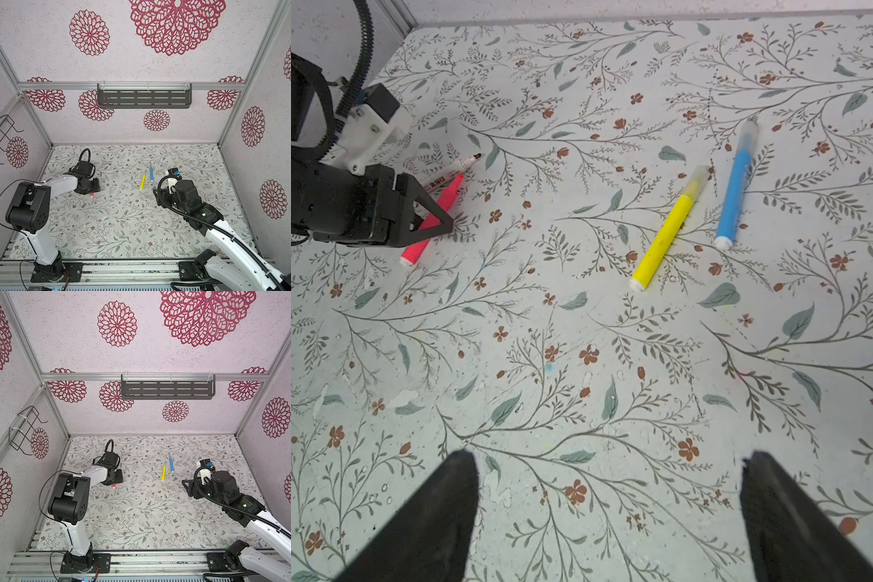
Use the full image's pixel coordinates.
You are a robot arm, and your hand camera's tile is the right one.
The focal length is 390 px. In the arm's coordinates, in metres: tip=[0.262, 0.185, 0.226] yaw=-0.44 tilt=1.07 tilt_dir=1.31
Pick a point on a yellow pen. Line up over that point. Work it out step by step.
Yellow pen: pixel (666, 232)
Spot straight below the gripper: (701, 503)
Gap right in the image ≈ -0.003 m
Gap up in the image ≈ 0.199 m
Image right, in the arm's axes = (cos(yaw), sin(yaw)) = (cos(-0.44), sin(-0.44)) = (0.905, -0.426)
Image up, in the arm's axes = (-sin(yaw), cos(yaw)) = (0.426, 0.905)
Move = gap right × image right + gap up × image up = -0.003 × (0.905, -0.426) + 0.199 × (0.426, 0.905) = (0.082, 0.181) m
Target = tip + move = (0.262, 0.185) + (0.082, 0.181) = (0.344, 0.366) m
Distance to move = √(0.082² + 0.181²) = 0.199 m
Lined up to begin with (within 0.02 m)? 0.199 ≥ 0.02, so no
